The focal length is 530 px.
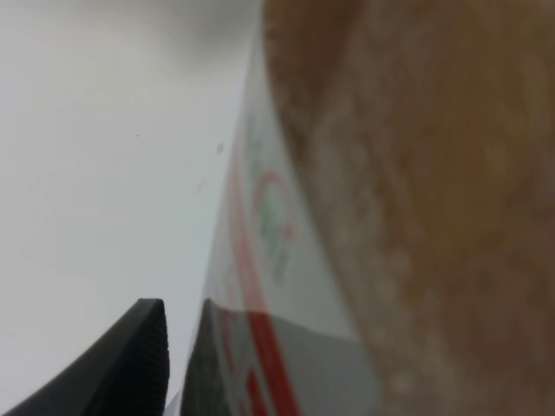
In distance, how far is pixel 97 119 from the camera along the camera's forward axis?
165 mm

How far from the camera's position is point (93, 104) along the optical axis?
0.161 m

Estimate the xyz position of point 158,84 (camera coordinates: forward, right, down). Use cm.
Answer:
(17.1, -3.9, -4.0)

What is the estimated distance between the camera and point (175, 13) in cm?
15.9

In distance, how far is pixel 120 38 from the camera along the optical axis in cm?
15.3

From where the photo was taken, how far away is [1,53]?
0.450 feet

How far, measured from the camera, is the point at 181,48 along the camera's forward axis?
16.8 centimetres

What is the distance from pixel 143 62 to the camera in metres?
0.163

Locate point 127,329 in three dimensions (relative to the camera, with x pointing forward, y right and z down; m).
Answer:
(0.105, -0.030, 0.024)

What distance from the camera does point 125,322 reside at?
10.7 cm

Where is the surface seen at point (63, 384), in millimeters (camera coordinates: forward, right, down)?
(85, -34, 28)

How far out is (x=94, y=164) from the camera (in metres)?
0.176
